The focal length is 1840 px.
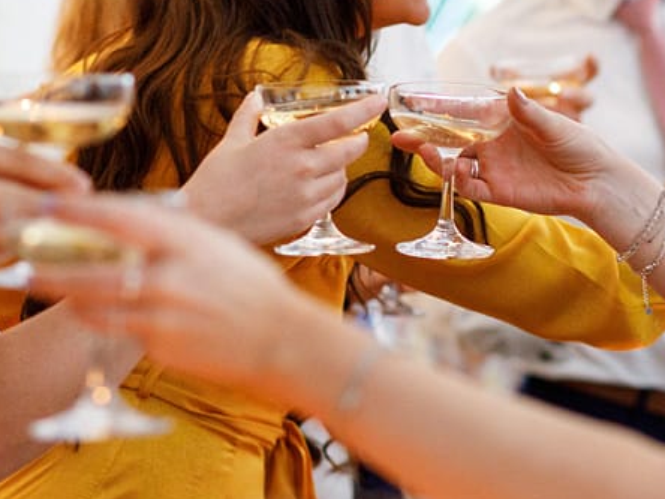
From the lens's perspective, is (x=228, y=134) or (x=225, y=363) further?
(x=228, y=134)

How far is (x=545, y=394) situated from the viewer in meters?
4.41

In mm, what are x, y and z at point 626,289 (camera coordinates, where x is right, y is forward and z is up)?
(416, 2586, -57)

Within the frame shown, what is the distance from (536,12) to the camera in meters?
4.66

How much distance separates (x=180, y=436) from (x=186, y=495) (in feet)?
0.26

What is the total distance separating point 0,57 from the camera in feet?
16.6

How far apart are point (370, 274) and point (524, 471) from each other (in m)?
2.04

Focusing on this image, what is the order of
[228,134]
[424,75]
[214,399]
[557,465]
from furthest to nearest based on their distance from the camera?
[424,75]
[214,399]
[228,134]
[557,465]

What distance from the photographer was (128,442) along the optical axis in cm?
247

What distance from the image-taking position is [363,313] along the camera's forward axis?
332 cm

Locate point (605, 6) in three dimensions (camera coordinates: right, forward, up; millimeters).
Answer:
(689, 4577, 611)

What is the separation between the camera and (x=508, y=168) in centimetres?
251

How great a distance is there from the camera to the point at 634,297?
259 centimetres

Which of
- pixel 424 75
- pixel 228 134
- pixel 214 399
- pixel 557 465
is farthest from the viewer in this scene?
pixel 424 75

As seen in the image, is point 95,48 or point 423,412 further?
point 95,48

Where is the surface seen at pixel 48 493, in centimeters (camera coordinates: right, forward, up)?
(-37, 243, -32)

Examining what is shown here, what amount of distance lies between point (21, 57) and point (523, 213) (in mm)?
2726

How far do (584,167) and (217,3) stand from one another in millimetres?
599

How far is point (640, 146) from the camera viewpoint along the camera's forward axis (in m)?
4.44

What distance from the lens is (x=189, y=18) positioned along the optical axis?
8.70 feet

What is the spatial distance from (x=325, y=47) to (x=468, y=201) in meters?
0.30

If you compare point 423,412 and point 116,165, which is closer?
point 423,412

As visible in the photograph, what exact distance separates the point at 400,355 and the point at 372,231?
3.92 ft
